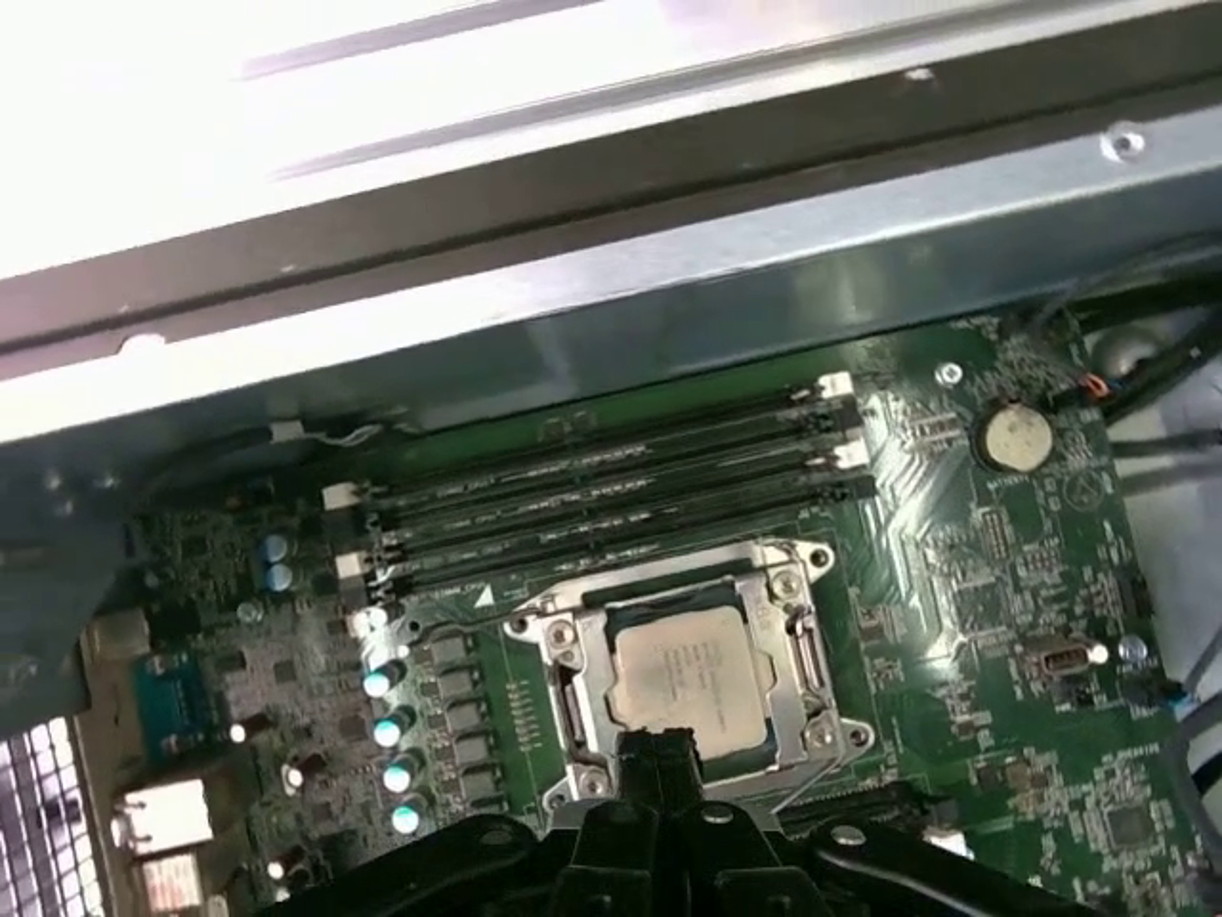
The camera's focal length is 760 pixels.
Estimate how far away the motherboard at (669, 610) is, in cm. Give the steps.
True size ≈ 29.9 cm
Edges: (146, 604), (1153, 617)
Size in pixels = √((1153 - 146)² + (617 - 604)²) = 1007 px
Depth = focal length · true size / size in pixels = 760 · 29.9 / 1007 = 22.6 cm
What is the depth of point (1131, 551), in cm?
23.1
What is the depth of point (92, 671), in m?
0.21
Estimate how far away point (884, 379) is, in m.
0.23
